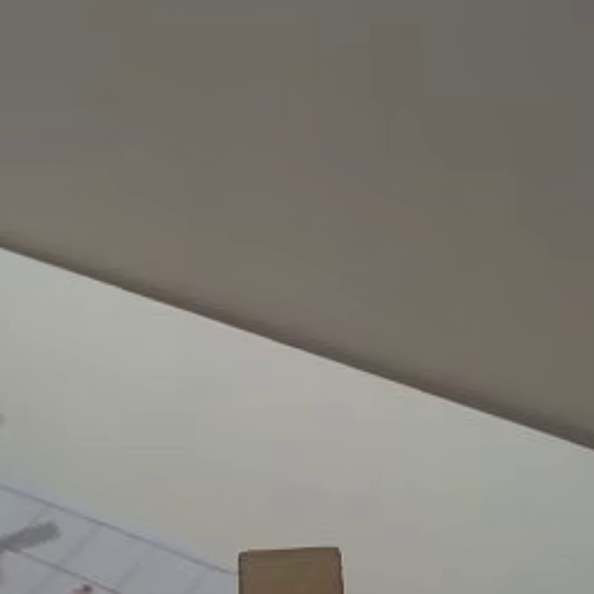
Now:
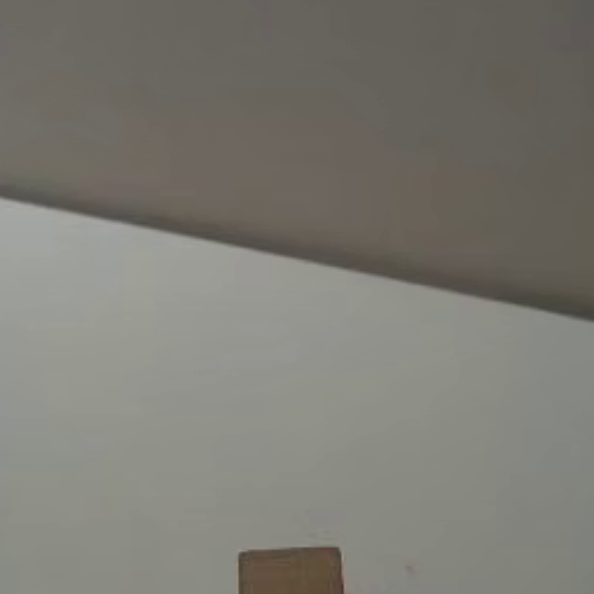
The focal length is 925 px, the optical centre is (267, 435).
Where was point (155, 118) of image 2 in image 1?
[525, 323]
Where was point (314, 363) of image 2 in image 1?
out of view
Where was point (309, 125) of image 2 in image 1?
out of view
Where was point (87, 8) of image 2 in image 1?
[478, 216]
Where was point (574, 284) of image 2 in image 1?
out of view
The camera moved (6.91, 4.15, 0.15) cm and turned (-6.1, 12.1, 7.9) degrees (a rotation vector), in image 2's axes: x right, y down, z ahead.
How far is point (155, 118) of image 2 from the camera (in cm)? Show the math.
Match in image 1: (525, 323)
Lens distortion: small
With the camera's turn undone = (525, 323) rotated by (6.1, -12.1, -7.9) degrees = (303, 206)
Parallax in x = 303 - 155 = 148 px
Pixels from centre = 303 - 267 = 36 px
Depth = (focal length * move right - pixels from centre * move ahead) / parallax = (925 * 6.91 - 36 * 0.15) / 148 = (6391.75 - 5.4) / 148 = 6386.35 / 148 = 43.2 cm
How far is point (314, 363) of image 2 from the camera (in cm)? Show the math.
Match in image 1: out of view, so can't triangulate
Estimated depth ~ 38.0 cm
